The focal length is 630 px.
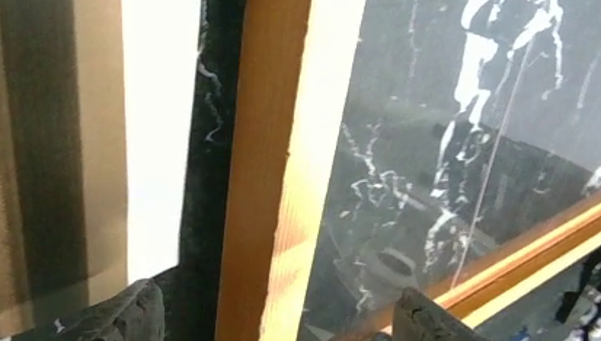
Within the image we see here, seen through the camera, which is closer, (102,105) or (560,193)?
(102,105)

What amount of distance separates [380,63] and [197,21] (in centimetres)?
6.8

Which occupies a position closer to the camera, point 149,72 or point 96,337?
point 96,337

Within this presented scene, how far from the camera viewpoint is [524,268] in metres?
0.34

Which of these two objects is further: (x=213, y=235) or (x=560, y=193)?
(x=560, y=193)

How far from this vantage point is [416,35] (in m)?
0.19

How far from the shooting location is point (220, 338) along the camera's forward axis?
0.19 m

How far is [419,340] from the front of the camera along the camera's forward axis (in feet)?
0.36

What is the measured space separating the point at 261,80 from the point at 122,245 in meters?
0.05

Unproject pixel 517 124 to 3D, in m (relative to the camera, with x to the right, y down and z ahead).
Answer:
(0.089, -0.018, 0.261)

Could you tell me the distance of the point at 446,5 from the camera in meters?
0.19

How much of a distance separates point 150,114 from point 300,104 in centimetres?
3.3

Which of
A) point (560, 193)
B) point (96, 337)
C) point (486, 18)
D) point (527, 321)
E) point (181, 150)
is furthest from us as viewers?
point (527, 321)

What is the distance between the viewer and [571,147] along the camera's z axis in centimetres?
31.0

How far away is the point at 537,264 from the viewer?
1.111 feet

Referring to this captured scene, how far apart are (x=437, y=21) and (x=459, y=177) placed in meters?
0.08

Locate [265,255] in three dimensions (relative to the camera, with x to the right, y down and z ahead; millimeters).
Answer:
(-9, 22, 160)

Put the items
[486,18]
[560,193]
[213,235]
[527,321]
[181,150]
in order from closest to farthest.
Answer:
[181,150] < [213,235] < [486,18] < [560,193] < [527,321]

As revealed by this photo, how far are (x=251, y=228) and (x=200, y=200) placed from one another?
1.7 cm

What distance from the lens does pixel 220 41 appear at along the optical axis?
146 mm

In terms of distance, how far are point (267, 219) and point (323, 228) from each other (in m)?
0.06

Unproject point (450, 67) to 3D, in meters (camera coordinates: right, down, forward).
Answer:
(0.049, -0.033, 0.209)

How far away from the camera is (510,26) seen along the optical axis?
21.9cm
